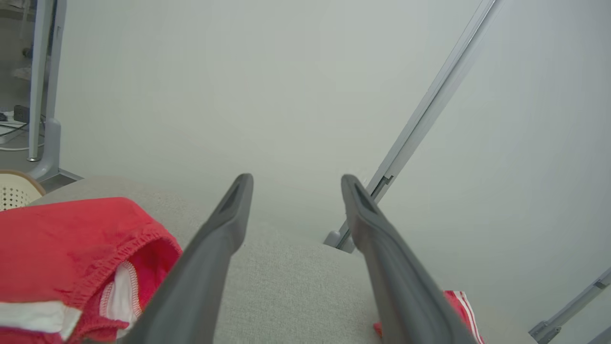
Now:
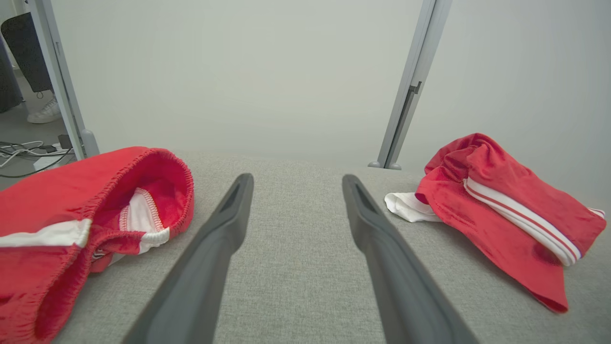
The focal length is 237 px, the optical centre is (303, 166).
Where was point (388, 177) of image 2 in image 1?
[351, 270]
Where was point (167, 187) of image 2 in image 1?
[151, 258]
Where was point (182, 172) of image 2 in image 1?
[175, 255]
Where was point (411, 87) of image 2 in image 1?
[384, 177]
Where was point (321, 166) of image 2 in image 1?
[294, 244]
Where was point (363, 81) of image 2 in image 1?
[346, 160]
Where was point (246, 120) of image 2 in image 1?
[229, 161]
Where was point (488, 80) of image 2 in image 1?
[445, 190]
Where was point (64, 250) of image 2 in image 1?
[42, 335]
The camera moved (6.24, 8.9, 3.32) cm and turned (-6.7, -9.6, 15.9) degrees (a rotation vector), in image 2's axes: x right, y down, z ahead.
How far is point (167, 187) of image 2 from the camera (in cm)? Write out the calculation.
In image 1: (151, 258)
Lens distortion: small
With the camera's turn undone = (151, 258) rotated by (6.7, 9.6, -15.9) degrees = (230, 250)
Shift in x = 230 - 167 = 63 px
Pixels from centre = 230 - 303 = -73 px
Depth = (focal length × move right - pixels from centre × move ahead) / shift = (237 × 6.24 - (-73) × 3.32) / 63 = (1478.88 - (-242.36)) / 63 = 1721.24 / 63 = 27.3 cm
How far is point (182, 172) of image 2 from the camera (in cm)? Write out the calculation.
In image 1: (175, 255)
Lens distortion: small
With the camera's turn undone = (175, 255) rotated by (6.7, 9.6, -15.9) degrees = (248, 243)
Shift in y = 243 - 172 = 71 px
Pixels from centre = 243 - 166 = 77 px
Depth = (focal length × move down - pixels from centre × move ahead) / shift = (237 × 8.9 - 77 × 3.32) / 71 = (2109.3 - 255.64) / 71 = 1853.66 / 71 = 26.1 cm
